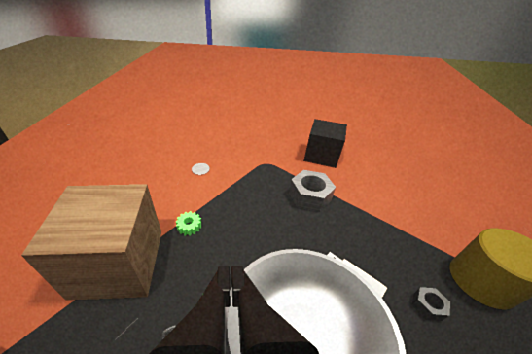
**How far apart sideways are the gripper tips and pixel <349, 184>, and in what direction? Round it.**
Right: 14 cm.

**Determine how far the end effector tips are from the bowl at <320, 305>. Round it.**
8 cm.

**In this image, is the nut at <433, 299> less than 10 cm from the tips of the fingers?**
No.

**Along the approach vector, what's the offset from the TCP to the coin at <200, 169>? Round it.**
17 cm.

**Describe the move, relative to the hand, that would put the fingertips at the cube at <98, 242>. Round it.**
Left: 8 cm / up: 1 cm / forward: 2 cm.

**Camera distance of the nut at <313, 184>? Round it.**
28 cm.

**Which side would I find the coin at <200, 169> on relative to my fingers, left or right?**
Left.

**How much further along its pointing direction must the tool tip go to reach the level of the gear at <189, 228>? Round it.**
9 cm.

